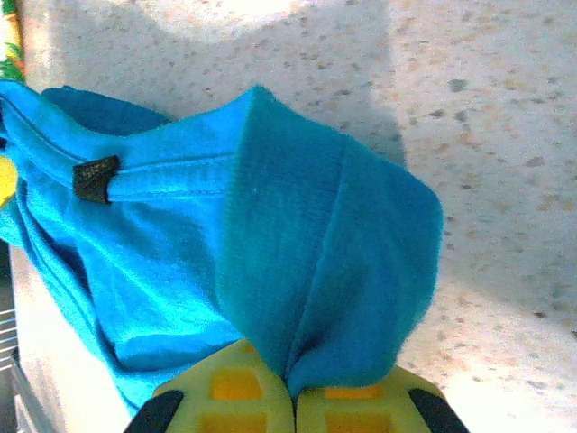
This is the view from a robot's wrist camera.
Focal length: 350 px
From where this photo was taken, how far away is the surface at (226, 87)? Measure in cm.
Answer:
16.4 cm.
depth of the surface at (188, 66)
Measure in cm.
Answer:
18.1 cm from the camera.
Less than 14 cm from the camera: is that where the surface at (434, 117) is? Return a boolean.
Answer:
true
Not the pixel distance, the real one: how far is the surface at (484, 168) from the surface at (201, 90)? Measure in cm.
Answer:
About 13.6 cm, straight-line.
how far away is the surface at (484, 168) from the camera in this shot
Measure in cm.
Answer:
The surface at (484, 168) sits about 9.7 cm away.
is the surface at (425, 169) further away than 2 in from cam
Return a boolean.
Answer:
true
